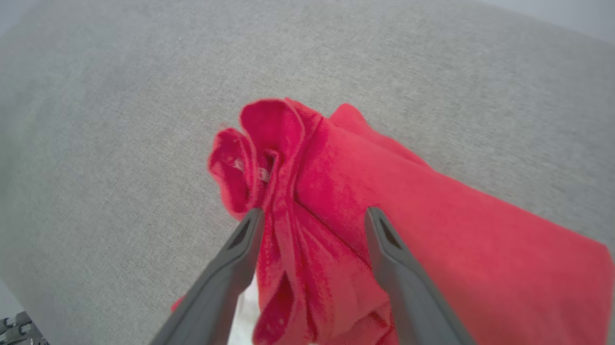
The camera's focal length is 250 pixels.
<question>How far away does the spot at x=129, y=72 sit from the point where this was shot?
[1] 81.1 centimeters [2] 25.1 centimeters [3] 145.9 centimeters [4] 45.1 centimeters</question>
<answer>2</answer>
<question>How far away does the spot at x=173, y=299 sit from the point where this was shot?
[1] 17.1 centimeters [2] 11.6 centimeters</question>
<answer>1</answer>
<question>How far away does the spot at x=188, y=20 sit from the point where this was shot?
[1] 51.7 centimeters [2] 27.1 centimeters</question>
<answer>2</answer>
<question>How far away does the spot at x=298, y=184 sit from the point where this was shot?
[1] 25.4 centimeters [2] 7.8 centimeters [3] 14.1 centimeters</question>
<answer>3</answer>
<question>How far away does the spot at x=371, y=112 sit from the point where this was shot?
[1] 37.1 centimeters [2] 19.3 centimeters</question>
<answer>2</answer>
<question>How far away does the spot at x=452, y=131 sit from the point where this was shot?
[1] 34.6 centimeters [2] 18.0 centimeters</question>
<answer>2</answer>
